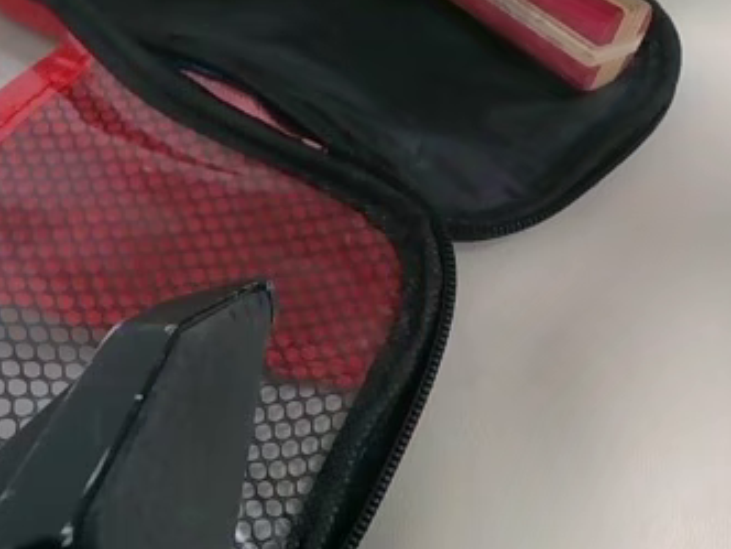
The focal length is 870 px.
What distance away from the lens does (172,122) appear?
8.60 inches

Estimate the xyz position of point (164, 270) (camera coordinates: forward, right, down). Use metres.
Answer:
(0.196, -0.043, -0.001)

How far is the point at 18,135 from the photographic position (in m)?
0.212

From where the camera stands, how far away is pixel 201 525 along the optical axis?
3.21 inches

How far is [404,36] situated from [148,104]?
0.240 ft

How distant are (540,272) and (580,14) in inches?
2.61

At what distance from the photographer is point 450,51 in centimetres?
24.3

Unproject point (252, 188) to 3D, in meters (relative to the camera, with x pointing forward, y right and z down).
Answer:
(0.212, -0.026, -0.021)

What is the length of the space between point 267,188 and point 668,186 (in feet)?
0.357

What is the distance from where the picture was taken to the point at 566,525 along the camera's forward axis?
0.596ft

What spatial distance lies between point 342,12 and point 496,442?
0.431 feet

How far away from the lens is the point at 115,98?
220mm

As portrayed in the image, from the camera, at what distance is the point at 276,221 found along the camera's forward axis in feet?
0.680

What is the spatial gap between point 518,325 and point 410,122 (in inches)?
2.46

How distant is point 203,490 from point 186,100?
152mm

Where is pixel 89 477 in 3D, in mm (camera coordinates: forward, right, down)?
(65, -19, 14)

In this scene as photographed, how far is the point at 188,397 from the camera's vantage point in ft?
0.256

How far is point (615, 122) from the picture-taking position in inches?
9.20
